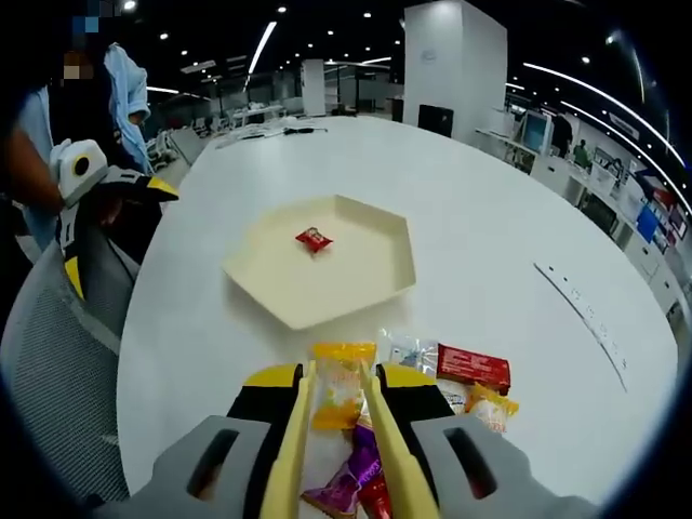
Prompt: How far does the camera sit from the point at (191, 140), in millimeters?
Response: 841

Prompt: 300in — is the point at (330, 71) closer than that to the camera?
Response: yes

